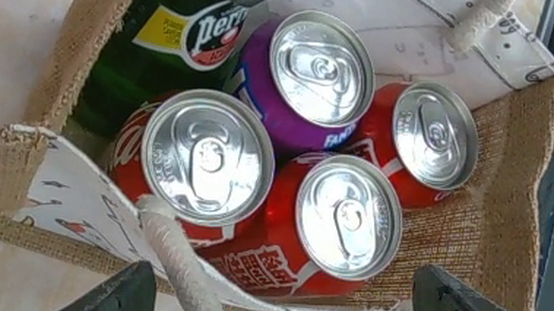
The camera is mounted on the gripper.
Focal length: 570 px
Prompt: Is the gripper's aim off the purple can at (304, 73) by no more than 50mm?
(A) Yes (B) No
Response: (A) Yes

Prompt: Which side would I find the green bottle at (174, 44) on relative to my fingers, left or right?
(A) right (B) left
Response: (B) left

Prompt: For the next grasp on the bag at (496, 216), shift left or shift right?
(A) right (B) left
Response: (A) right

Prompt: The beverage at (417, 132) within 110mm of the fingers' ends?
(A) No (B) Yes
Response: (A) No

Prompt: how far in front of the tool tip is the purple can at (304, 73), along the approach
(A) 79mm (B) 52mm (C) 181mm (D) 120mm
Response: (D) 120mm

Prompt: How far forward must the end effector still travel before its fingertips draw even with the bag at (496, 216)?
(A) 78mm (B) 127mm
Response: (A) 78mm

